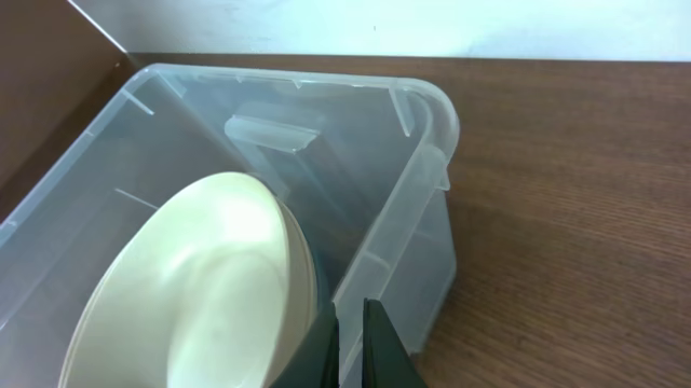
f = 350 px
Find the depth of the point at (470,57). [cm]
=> 33.1
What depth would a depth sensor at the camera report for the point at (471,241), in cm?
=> 23.9
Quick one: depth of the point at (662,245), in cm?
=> 19.3
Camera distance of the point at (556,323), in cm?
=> 19.4
